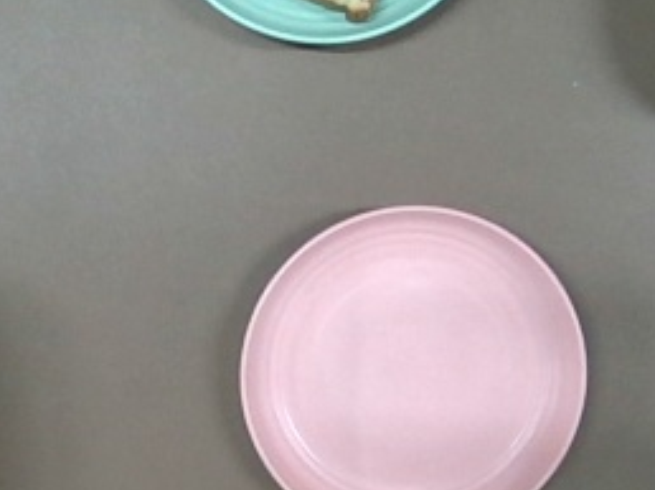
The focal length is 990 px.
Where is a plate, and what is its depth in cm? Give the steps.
Position in the image: (412, 356)
Edges: (242, 374), (585, 374)
Size in the image = 585 − 242 = 343 px
Real size ≈ 19.8 cm
Depth = focal length × real size ÷ size in the image = 990 × 19.8 ÷ 343 = 57.1 cm
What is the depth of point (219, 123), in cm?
56.8
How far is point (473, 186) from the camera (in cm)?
56.9
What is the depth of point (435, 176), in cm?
56.9
